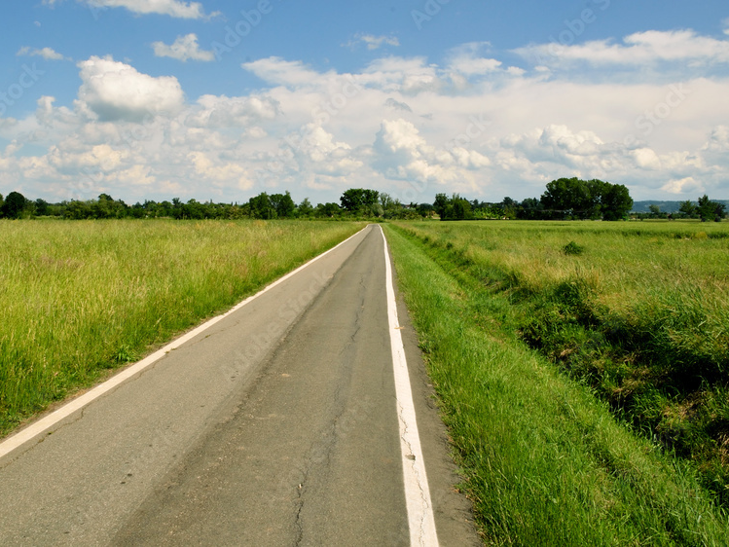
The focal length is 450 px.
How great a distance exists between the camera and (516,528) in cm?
284

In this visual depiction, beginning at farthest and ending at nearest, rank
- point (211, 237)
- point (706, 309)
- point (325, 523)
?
point (211, 237)
point (706, 309)
point (325, 523)

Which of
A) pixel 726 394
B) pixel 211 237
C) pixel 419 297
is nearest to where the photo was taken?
pixel 726 394

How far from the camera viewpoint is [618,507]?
3157 millimetres

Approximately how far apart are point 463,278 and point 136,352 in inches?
442

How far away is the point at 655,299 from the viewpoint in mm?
6772

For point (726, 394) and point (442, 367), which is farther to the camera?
point (442, 367)

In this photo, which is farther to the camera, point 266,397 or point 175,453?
point 266,397

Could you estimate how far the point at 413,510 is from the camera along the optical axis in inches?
122

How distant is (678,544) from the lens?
2921mm

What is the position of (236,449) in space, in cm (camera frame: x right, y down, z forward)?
(-108, 150, 385)

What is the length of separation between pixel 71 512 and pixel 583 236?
120 ft

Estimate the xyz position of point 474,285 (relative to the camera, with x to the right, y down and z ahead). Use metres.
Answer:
(3.39, 0.38, 13.86)

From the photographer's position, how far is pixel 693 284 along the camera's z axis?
736 cm

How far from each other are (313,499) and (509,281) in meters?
10.4

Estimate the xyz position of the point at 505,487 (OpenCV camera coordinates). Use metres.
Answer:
(1.02, 1.55, 3.27)

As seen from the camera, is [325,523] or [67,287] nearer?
[325,523]

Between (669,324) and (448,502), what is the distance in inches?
175

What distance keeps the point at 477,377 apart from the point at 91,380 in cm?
462

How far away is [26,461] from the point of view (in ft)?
11.6

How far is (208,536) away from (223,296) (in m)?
7.74

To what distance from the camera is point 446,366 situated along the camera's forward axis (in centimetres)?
600

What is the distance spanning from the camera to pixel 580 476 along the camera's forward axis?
346 cm
